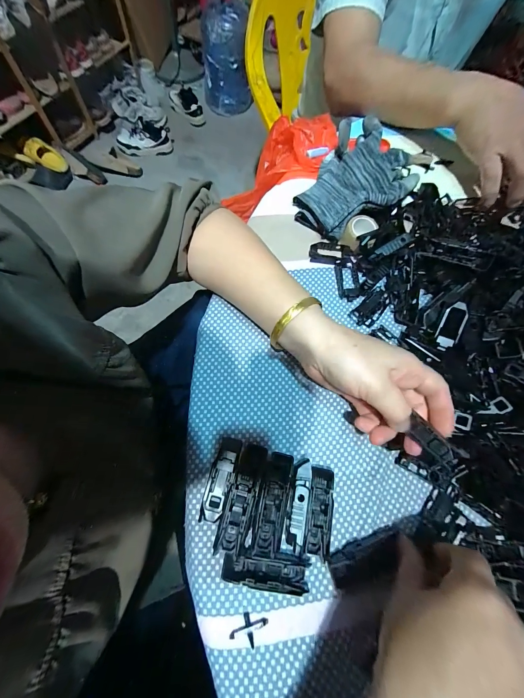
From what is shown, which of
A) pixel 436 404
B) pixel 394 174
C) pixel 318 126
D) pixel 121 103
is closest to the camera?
pixel 436 404

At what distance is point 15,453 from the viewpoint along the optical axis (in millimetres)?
196

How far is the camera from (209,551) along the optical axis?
219 millimetres

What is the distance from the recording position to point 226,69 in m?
1.618

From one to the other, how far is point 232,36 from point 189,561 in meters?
2.236

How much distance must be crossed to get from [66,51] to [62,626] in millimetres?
2274

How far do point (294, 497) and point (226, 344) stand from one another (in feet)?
0.504

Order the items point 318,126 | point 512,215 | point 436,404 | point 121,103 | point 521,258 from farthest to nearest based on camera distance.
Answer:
point 121,103 > point 318,126 > point 512,215 > point 521,258 > point 436,404

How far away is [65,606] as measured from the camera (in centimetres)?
19.2

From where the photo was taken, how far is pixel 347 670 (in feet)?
0.644

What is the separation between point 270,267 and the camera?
25.1 cm

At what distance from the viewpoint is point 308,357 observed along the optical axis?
21.3cm

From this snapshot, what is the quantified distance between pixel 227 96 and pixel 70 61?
33.67 inches

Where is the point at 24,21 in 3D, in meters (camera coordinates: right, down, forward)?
(-0.989, -1.365, 1.136)

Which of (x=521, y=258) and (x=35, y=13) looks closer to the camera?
(x=521, y=258)

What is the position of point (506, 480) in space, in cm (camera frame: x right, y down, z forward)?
(19.2, 10.3, 21.4)

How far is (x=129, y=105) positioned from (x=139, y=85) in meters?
0.309

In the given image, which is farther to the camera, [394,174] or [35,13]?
[35,13]

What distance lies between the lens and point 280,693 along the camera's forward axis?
0.628 ft

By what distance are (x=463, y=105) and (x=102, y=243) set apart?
0.467 meters

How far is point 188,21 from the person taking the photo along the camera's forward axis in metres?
1.824

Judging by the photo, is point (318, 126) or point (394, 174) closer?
point (394, 174)

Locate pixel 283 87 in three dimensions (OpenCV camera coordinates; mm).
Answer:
(87, -1041, 1086)
